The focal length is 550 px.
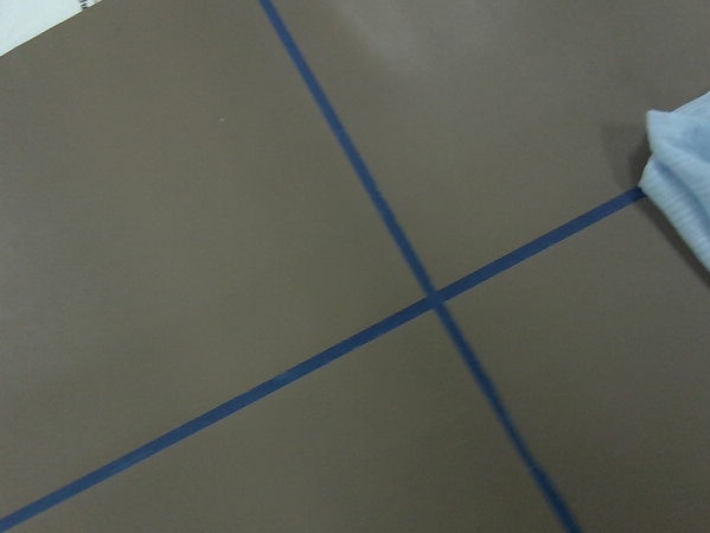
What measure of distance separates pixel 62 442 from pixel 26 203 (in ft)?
0.69

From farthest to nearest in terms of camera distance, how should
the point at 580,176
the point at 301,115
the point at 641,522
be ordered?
the point at 301,115 → the point at 580,176 → the point at 641,522

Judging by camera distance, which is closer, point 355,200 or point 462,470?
point 462,470

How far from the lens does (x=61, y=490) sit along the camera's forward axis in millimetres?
431

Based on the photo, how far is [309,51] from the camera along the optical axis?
0.48 m

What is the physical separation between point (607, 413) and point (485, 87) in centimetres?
26.8

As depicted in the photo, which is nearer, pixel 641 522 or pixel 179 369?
pixel 641 522

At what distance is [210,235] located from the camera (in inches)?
18.01

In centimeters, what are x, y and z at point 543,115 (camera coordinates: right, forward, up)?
(15.0, 43.7, 12.0)

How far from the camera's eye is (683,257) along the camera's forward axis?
0.40 meters

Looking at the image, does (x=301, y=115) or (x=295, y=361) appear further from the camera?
(x=301, y=115)

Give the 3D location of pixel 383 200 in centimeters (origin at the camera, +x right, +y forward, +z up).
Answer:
(2.3, 44.2, 5.3)

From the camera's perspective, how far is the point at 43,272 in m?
0.47

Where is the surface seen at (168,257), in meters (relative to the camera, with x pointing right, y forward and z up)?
(-0.154, 0.459, 0.008)

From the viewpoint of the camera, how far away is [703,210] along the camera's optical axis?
39.8 cm

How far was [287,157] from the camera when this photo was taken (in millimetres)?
463

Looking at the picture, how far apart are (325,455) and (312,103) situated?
0.28m

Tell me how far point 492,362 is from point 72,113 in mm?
425

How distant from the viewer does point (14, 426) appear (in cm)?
44.6

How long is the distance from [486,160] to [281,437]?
0.27 m

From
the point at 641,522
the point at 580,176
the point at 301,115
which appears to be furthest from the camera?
the point at 301,115

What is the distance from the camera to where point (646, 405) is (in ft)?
1.25

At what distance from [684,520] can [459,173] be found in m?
0.29
